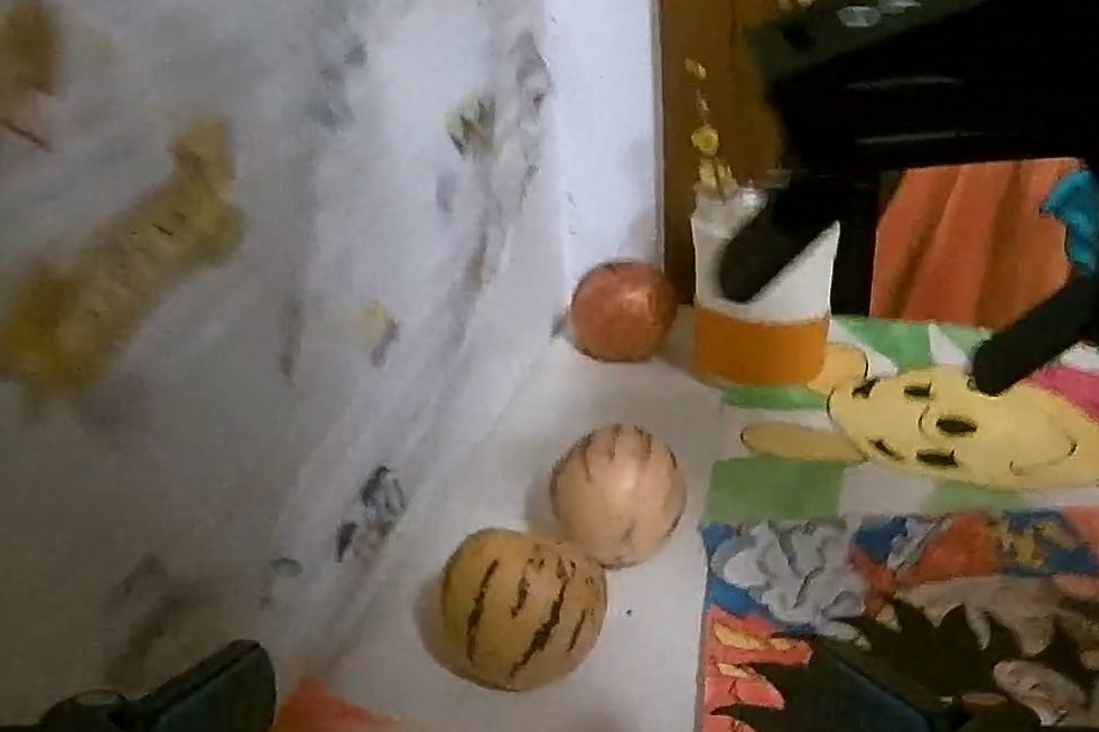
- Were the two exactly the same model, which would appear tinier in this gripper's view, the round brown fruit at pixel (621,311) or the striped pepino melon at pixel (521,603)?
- The round brown fruit
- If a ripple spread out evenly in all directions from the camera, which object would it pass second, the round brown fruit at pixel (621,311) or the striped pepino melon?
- The round brown fruit
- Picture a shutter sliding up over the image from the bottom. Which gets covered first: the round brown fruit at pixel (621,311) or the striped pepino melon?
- The striped pepino melon
